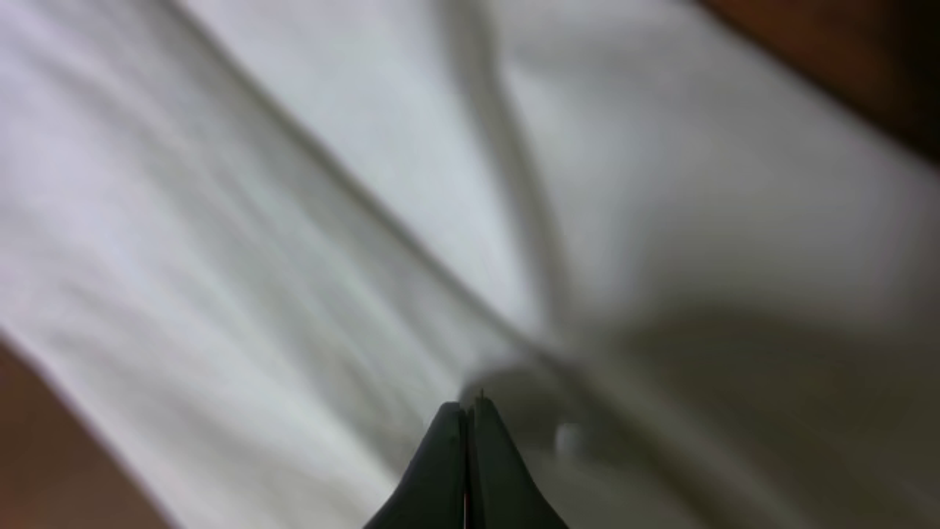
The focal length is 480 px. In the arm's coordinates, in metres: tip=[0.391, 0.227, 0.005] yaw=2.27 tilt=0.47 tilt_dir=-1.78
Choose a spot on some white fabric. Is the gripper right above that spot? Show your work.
White fabric: at (344, 196)
Where the gripper would land: (480, 415)
Offset right in the image ≈ -0.033 m
Offset up in the image ≈ 0.049 m
Image right, in the arm's axes = (cos(yaw), sin(yaw)) = (cos(2.27), sin(2.27)) = (-0.644, 0.765)
Image up, in the arm's axes = (-sin(yaw), cos(yaw)) = (-0.765, -0.644)
Move = offset right × image right + offset up × image up = -0.033 × (-0.644, 0.765) + 0.049 × (-0.765, -0.644) = (-0.016, -0.057) m
Target = tip + move = (0.391, 0.227) + (-0.016, -0.057) = (0.375, 0.170) m
Length of the move = √((-0.016)² + (-0.057)²) = 0.059 m
Lined up (within 0.02 m)? 0.059 ≥ 0.02, so no
